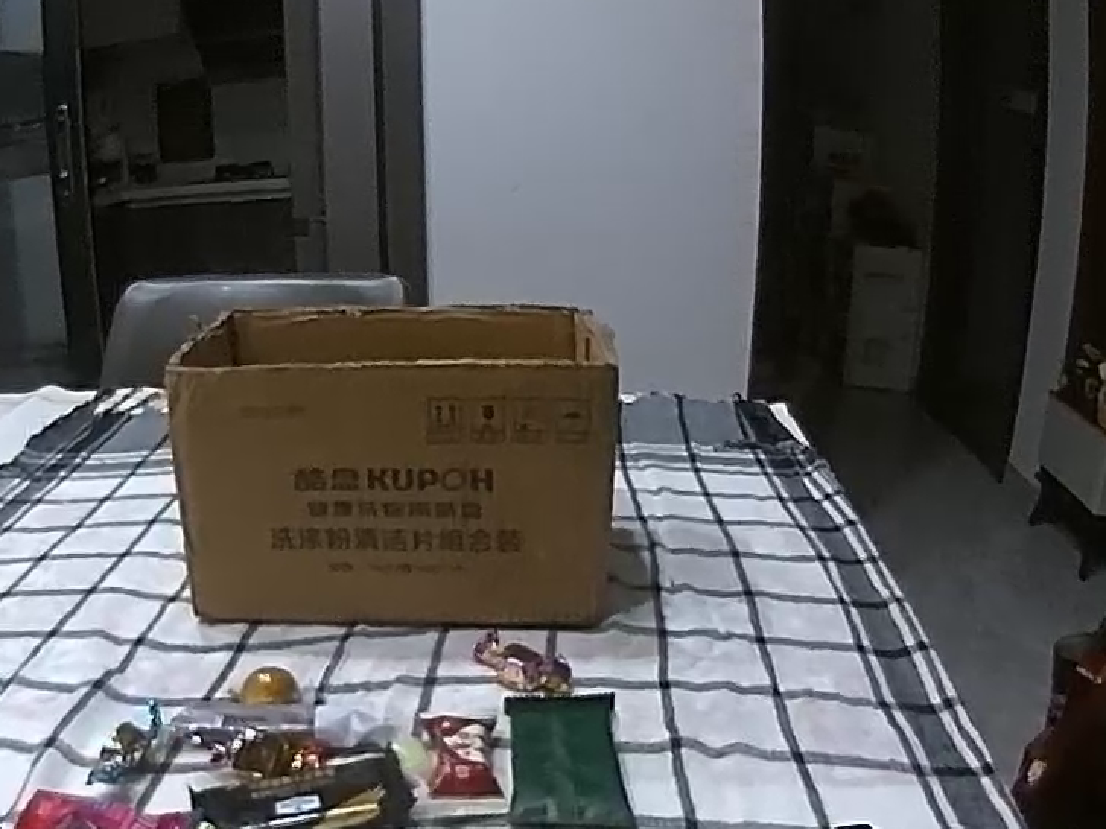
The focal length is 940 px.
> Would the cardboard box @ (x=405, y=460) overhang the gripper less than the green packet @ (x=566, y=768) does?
no
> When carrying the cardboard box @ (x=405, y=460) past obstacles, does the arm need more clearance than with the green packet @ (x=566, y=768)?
yes
